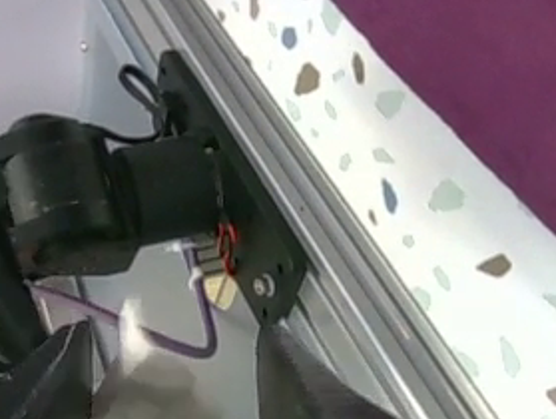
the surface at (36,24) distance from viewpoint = 27 inches
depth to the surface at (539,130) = 10 inches
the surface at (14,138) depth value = 16 inches
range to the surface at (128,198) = 17 inches
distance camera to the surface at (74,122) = 17 inches
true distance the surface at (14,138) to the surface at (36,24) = 12 inches
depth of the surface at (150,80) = 21 inches
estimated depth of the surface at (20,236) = 16 inches
